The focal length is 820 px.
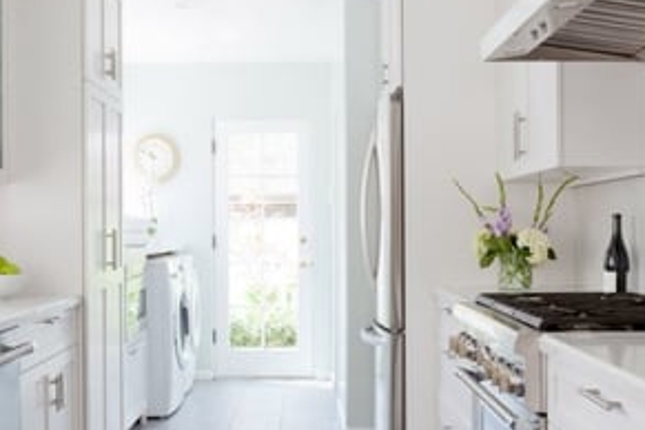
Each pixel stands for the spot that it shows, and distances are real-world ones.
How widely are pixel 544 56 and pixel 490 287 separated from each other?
4.03 feet

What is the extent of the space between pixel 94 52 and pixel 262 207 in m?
2.95

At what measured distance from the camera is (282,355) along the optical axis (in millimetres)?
6417

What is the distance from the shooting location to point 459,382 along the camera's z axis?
311 cm

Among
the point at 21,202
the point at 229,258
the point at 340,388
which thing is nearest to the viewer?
the point at 21,202

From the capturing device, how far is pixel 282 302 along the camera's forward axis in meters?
6.45

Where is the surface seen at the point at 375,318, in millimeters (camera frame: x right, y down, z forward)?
(263, 512, 4079)

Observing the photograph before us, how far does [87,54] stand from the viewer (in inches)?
138

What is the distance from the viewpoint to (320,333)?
6397mm

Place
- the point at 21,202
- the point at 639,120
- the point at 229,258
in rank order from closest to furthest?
the point at 639,120 → the point at 21,202 → the point at 229,258

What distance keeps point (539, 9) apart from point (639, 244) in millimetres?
1131

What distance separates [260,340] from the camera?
21.2ft

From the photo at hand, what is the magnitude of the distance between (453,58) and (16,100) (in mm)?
1913

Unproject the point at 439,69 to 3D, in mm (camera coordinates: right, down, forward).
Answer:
(523, -648, 3646)

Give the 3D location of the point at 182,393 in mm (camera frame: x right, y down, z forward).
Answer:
(-940, 1198, 5489)

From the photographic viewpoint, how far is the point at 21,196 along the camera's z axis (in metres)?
3.46

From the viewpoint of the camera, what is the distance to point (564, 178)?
11.5 ft

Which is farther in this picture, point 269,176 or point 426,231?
point 269,176

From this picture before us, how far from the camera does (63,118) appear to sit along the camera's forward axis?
346 centimetres

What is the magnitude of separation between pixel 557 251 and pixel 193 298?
298 cm

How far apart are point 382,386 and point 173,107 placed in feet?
11.2

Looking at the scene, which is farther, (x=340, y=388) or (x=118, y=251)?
(x=340, y=388)

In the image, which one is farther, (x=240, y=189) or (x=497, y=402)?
(x=240, y=189)
